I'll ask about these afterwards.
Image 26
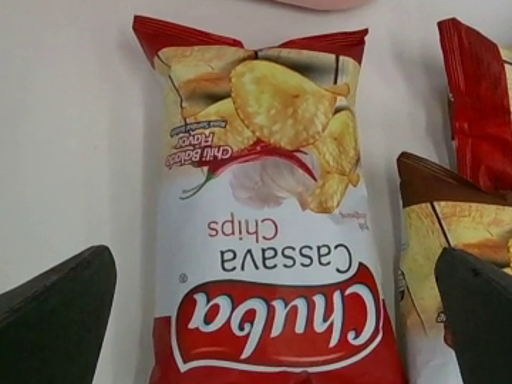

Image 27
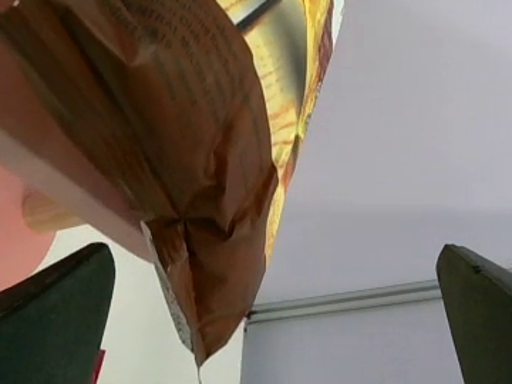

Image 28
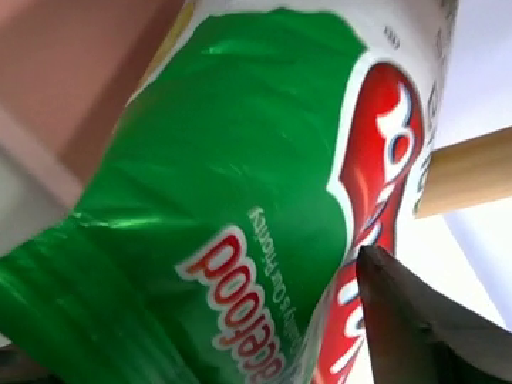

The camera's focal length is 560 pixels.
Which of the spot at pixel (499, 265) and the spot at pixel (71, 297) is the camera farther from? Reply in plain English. The spot at pixel (499, 265) is farther.
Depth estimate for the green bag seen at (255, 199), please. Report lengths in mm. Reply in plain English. Roughly 90 mm from the viewpoint.
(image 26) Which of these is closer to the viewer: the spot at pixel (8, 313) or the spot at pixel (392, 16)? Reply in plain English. Looks like the spot at pixel (8, 313).
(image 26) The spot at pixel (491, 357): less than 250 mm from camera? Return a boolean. True
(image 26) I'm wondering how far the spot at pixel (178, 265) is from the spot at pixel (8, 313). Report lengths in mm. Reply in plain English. Approximately 235 mm.
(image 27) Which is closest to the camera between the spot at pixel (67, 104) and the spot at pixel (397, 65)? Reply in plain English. Closer: the spot at pixel (67, 104)
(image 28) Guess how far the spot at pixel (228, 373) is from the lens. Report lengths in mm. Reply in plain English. The spot at pixel (228, 373) sits about 91 mm away.
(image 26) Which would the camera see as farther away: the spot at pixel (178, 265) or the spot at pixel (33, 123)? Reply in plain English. Probably the spot at pixel (33, 123).
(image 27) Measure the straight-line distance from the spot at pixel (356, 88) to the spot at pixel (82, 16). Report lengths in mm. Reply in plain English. approx 499 mm
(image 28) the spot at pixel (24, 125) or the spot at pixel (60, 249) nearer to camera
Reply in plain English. Should be the spot at pixel (60, 249).
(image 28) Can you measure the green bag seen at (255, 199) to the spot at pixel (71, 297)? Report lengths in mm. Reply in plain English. It's about 32 mm.
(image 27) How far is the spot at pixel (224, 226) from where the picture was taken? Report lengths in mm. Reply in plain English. It's about 155 mm away.
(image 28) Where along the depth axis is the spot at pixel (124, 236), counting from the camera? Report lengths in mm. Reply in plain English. I'd estimate 79 mm.
